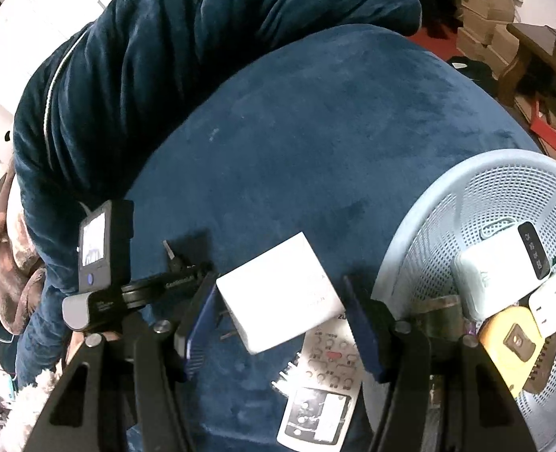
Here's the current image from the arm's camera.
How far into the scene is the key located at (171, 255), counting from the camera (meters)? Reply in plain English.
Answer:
The depth of the key located at (171, 255) is 0.309 m.
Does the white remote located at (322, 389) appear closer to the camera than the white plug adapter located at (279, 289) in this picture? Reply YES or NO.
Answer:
NO
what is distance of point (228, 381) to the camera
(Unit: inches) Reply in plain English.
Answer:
Looking through the camera, point (228, 381) is about 8.5 in away.
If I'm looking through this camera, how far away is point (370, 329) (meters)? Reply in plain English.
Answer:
In camera coordinates, point (370, 329) has a depth of 0.074 m.
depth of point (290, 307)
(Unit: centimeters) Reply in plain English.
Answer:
Point (290, 307) sits 10.3 cm from the camera.
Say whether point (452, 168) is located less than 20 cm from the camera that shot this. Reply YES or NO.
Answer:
YES
